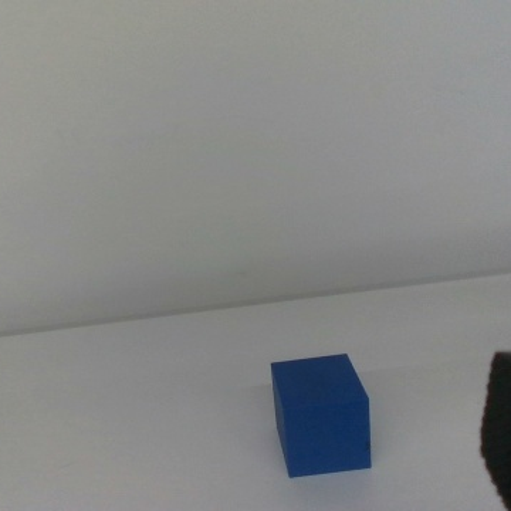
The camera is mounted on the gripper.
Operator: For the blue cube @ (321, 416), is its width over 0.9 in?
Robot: Yes.
